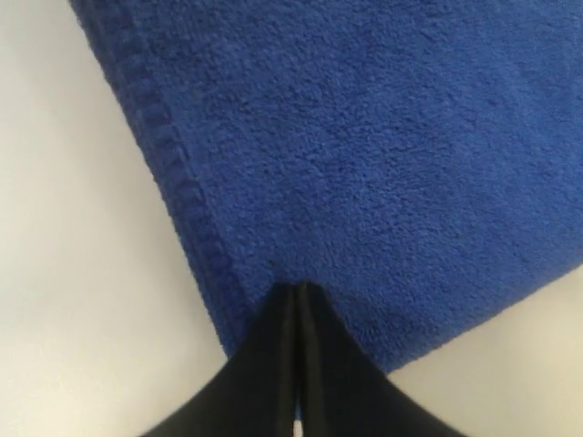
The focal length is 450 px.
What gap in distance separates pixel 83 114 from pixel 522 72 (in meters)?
0.131

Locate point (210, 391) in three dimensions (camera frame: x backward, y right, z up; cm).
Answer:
(-7.1, -1.2, -3.0)

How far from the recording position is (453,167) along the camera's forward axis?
0.138 m

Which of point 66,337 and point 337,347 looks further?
point 66,337

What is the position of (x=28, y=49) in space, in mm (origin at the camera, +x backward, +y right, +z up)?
(-102, -59, 34)

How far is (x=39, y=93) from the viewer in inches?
4.10

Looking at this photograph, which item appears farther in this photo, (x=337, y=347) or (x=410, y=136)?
(x=410, y=136)

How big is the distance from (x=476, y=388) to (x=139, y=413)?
0.367 feet

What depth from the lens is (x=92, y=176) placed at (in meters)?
0.110

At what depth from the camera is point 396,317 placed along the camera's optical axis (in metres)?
0.131

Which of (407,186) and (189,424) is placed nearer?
(189,424)

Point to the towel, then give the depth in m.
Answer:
(363,137), 0.127 m

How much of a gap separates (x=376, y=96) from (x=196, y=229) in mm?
63

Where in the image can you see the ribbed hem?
(174,164)

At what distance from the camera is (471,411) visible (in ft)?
0.520

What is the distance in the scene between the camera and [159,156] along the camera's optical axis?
0.353 ft

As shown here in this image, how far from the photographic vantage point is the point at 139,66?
0.345 ft

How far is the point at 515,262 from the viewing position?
0.146 metres

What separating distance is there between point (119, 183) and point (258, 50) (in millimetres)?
48
